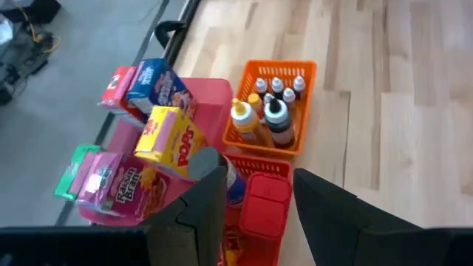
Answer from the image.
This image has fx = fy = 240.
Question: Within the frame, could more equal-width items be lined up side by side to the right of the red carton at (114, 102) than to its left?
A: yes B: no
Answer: A: yes

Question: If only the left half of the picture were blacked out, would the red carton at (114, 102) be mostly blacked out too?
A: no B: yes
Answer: B: yes

